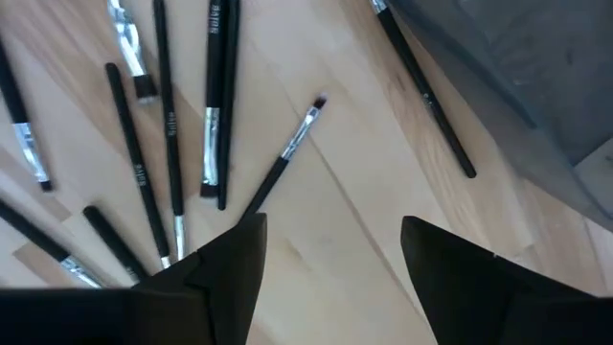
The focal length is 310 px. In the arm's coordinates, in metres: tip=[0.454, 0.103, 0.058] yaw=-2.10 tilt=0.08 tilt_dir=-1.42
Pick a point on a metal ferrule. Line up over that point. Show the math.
Metal ferrule: at (22, 127)
Going straight down, the gripper lands at: (318, 170)
Gap right in the image ≈ -0.147 m
Gap up in the image ≈ 0.027 m
Image right, in the arm's axes = (cos(yaw), sin(yaw)) = (cos(-2.10), sin(-2.10)) = (-0.505, -0.863)
Image up, in the arm's axes = (-sin(yaw), cos(yaw)) = (0.863, -0.505)
Move = gap right × image right + gap up × image up = -0.147 × (-0.505, -0.863) + 0.027 × (0.863, -0.505) = (0.098, 0.113) m
Target = tip + move = (0.454, 0.103) + (0.098, 0.113) = (0.552, 0.216) m
Distance to move = √(0.098² + 0.113²) = 0.150 m
Lined up before the move (within 0.02 m)? 0.150 ≥ 0.02, so no
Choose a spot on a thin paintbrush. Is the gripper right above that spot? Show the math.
Thin paintbrush: at (409, 56)
Going straight down, the gripper lands at: (318, 170)
Gap right in the image ≈ 0.044 m
Gap up in the image ≈ 0.060 m
Image right, in the arm's axes = (cos(yaw), sin(yaw)) = (cos(-2.10), sin(-2.10)) = (-0.505, -0.863)
Image up, in the arm's axes = (-sin(yaw), cos(yaw)) = (0.863, -0.505)
Move = gap right × image right + gap up × image up = 0.044 × (-0.505, -0.863) + 0.060 × (0.863, -0.505) = (0.030, -0.068) m
Target = tip + move = (0.454, 0.103) + (0.030, -0.068) = (0.484, 0.035) m
Distance to move = √(0.030² + (-0.068)²) = 0.074 m
Lined up (within 0.02 m)? 0.074 ≥ 0.02, so no
